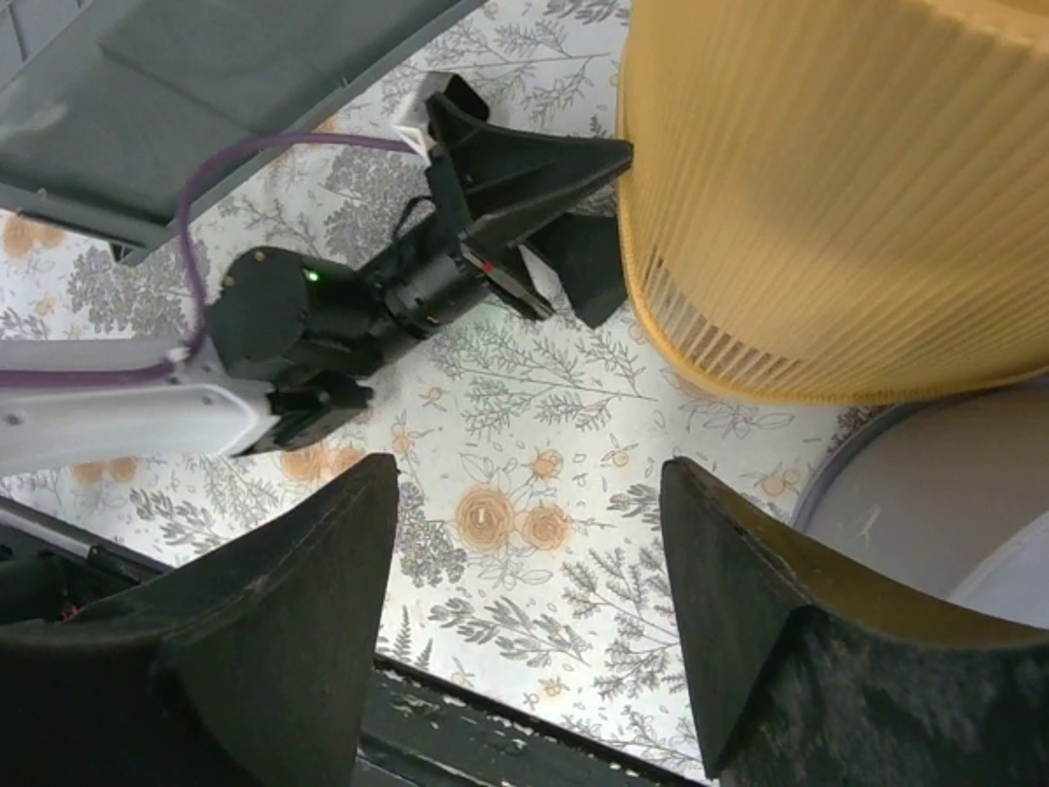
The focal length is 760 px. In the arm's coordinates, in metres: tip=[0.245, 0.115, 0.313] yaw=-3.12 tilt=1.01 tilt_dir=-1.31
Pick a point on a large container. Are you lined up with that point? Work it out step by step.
Large container: at (93, 60)
Going straight down, the gripper lands at: (727, 451)
Offset right in the image: about -0.332 m
Offset up in the image: about 0.227 m
Image right, in the arm's axes = (cos(yaw), sin(yaw)) = (cos(-3.12), sin(-3.12)) = (-1.000, -0.022)
Image up, in the arm's axes = (-sin(yaw), cos(yaw)) = (0.022, -1.000)
Move = offset right * image right + offset up * image up = -0.332 * (-1.000, -0.022) + 0.227 * (0.022, -1.000) = (0.337, -0.220) m
Goal = tip + move = (0.245, 0.115) + (0.337, -0.220) = (0.582, -0.105) m
Length of the move = sqrt(0.337^2 + (-0.220)^2) = 0.402 m
Lined up (within 0.02 m)? 0.402 >= 0.02, so no
